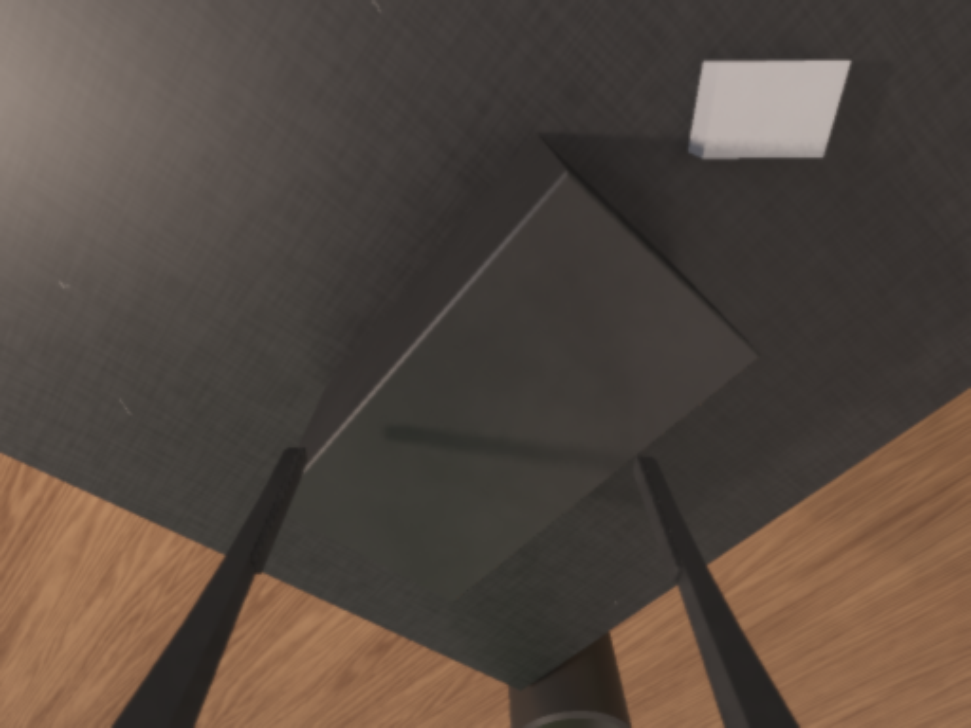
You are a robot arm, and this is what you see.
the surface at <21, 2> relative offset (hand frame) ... left 5.9 inches, up 4.5 inches, forward 3.8 inches
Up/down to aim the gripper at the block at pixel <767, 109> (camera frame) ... up
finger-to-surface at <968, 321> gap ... 9.6 inches
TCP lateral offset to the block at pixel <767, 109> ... right 4.0 inches
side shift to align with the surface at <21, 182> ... left 6.9 inches
